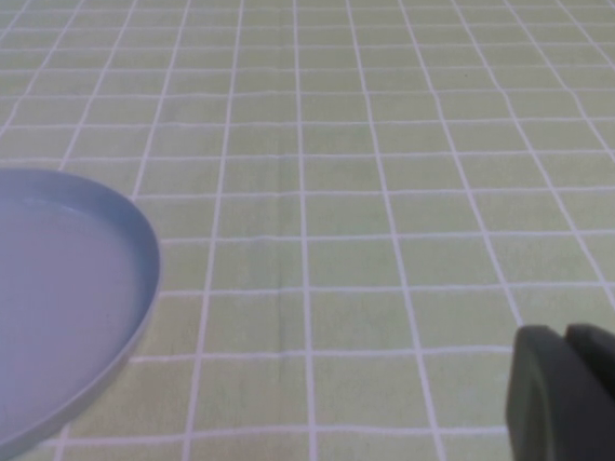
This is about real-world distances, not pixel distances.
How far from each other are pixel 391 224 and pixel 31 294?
19.2 centimetres

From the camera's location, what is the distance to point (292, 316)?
0.316m

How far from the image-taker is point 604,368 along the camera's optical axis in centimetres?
9.6

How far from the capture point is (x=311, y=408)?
27.4 cm

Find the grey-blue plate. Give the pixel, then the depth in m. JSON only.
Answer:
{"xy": [38, 283], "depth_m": 0.329}

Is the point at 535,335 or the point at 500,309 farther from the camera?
the point at 500,309

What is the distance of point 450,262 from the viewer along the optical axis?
0.347m

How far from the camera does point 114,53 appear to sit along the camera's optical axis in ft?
1.783

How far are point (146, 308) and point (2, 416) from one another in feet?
0.245

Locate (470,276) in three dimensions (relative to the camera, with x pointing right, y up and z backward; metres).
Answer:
(0.085, -0.024, -0.339)

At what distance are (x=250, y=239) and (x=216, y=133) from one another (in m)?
0.116

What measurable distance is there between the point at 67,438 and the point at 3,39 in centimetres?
41.8

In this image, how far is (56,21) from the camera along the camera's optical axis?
592 mm

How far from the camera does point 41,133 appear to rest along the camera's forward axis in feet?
1.465

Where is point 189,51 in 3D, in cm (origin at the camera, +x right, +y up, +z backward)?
(-9.6, 14.7, -54.7)

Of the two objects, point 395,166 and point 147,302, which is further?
point 395,166

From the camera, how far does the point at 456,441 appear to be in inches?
10.36

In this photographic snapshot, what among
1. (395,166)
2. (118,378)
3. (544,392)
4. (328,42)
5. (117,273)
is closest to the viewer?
(544,392)
